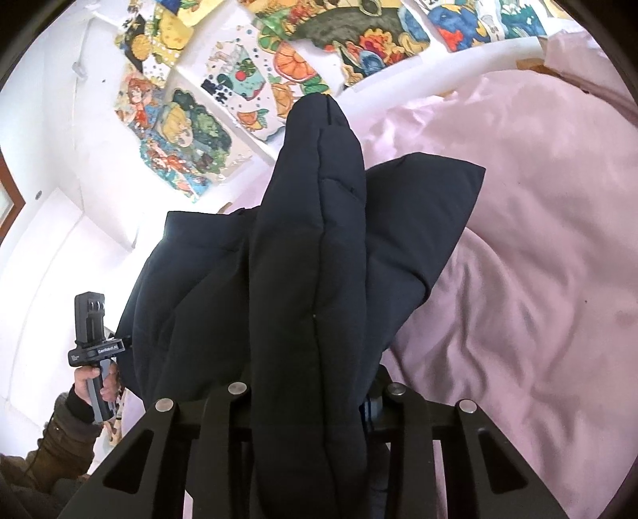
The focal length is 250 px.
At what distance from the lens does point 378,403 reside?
72 mm

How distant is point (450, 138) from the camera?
0.25m

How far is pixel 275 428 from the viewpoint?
6.5cm

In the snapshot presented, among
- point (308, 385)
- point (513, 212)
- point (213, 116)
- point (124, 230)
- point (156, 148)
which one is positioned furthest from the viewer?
point (124, 230)

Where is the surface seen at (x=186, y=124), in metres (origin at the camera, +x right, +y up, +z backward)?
(-0.418, 0.490, -0.588)

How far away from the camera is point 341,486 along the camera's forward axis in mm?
52

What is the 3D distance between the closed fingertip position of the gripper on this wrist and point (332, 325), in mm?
56

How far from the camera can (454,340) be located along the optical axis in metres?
0.16

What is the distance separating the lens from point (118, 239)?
1750mm

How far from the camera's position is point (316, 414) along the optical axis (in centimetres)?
6.5

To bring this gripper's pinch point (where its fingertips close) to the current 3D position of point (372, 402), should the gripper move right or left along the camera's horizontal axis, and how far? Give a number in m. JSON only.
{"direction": "right", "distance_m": 0.018}

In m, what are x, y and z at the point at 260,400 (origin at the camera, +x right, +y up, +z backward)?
(-0.019, -0.041, -0.072)

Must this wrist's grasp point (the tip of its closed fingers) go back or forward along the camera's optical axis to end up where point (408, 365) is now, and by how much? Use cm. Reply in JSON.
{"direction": "forward", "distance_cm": 4.2}

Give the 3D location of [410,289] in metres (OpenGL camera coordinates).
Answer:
(0.048, -0.006, -0.117)

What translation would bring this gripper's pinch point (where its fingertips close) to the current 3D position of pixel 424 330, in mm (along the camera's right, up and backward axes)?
(84, -6, -45)

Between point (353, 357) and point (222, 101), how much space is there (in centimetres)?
70.9

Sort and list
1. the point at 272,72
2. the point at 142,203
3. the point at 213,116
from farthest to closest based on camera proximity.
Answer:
the point at 142,203 → the point at 213,116 → the point at 272,72

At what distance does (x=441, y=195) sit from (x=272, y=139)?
60.5 centimetres

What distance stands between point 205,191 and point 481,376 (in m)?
1.01

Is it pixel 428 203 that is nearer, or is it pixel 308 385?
pixel 308 385

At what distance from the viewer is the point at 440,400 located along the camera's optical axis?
14.1 centimetres

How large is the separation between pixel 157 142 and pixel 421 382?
1.03 meters

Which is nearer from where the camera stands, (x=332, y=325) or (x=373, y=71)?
(x=332, y=325)

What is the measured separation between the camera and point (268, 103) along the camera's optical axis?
0.49 metres

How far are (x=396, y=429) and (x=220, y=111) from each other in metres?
0.76

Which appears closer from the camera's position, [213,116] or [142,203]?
[213,116]

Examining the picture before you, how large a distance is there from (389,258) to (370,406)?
0.226 feet
